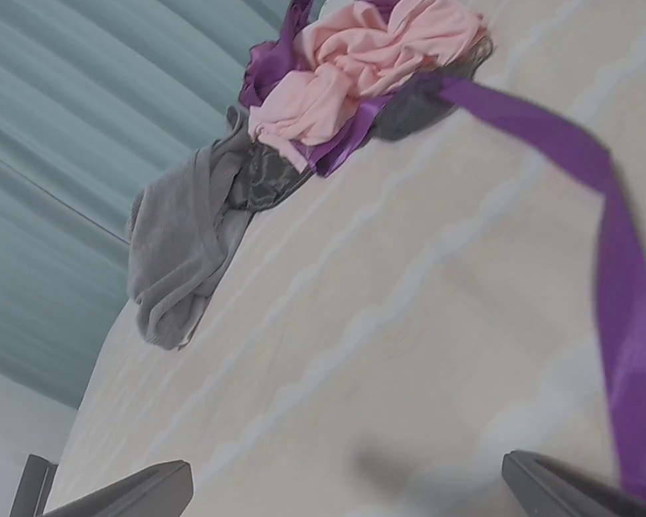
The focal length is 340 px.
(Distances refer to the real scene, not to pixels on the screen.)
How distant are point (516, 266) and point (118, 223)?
5.916 feet

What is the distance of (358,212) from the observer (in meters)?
0.219

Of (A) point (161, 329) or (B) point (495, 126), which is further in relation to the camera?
(A) point (161, 329)

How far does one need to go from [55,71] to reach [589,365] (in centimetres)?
181.6

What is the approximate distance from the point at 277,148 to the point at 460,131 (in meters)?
0.230

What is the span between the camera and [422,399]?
0.353 feet

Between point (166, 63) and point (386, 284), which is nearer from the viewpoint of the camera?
point (386, 284)

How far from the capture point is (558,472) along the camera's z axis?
60 mm

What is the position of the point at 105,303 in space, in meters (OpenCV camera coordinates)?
(-1.237, 0.233, 1.759)

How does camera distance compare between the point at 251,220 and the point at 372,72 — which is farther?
the point at 251,220

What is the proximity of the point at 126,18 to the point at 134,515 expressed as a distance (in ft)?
5.409

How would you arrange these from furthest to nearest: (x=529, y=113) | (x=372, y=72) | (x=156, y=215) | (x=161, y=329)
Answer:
(x=156, y=215) > (x=161, y=329) > (x=372, y=72) > (x=529, y=113)

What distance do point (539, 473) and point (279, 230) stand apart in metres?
0.280

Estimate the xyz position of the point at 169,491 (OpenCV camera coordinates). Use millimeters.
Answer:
(-40, 58, 72)

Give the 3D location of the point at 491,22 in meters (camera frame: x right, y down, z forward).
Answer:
(0.131, -0.192, 0.230)

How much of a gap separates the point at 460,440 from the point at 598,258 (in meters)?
0.070

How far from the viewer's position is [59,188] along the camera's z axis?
1.407 m

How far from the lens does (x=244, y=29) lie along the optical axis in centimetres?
124.4

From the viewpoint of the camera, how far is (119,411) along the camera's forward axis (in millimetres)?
445

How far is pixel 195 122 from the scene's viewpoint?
1.399m

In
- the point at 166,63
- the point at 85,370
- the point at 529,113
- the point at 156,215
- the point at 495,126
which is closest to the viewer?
the point at 529,113

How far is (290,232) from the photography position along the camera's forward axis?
0.954 feet

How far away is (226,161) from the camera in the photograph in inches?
16.16
